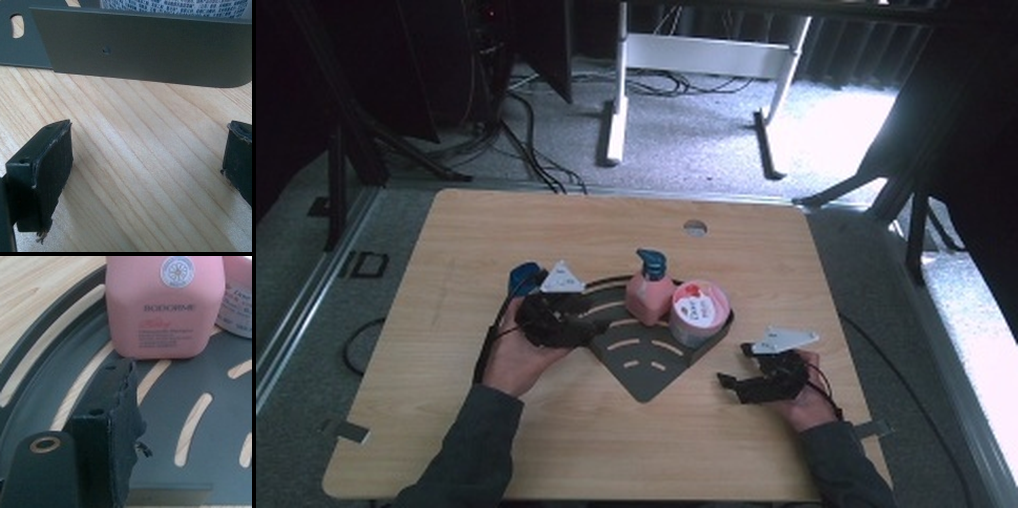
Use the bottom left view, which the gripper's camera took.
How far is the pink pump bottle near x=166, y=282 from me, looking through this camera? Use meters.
The camera is 0.177 m from the pink pump bottle near x=166, y=282.
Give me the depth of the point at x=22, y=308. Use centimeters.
It's about 27.9 cm away.
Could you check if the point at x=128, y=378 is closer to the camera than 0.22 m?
yes
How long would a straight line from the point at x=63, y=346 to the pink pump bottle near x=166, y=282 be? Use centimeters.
Looks like 10.5 cm.
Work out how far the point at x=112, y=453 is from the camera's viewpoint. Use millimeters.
That's 79 mm.
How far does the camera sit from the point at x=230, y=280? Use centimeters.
It's 22.0 cm away.
